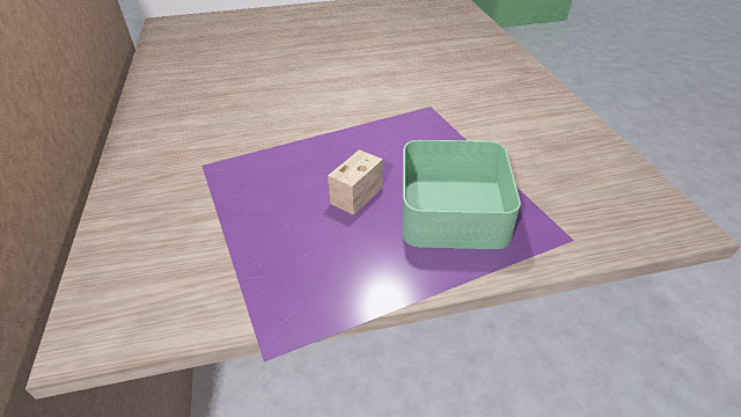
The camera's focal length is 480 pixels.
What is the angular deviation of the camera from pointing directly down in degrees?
48
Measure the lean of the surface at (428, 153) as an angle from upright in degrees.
0
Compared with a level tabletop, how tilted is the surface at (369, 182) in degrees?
90
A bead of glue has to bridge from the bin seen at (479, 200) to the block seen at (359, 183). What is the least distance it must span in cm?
3.3
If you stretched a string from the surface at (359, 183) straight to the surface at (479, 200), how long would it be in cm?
20.3
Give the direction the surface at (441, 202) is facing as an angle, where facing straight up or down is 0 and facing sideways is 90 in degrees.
0
